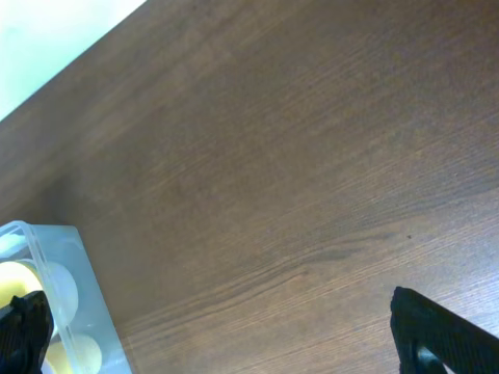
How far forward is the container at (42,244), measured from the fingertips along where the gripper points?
Approximately 26.7 cm.
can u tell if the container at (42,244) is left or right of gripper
Left.
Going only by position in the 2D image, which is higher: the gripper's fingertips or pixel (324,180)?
Pixel (324,180).
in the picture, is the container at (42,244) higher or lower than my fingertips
Higher.
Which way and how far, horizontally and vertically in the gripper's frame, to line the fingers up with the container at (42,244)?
Left: 20.9 cm; down: 16.3 cm.
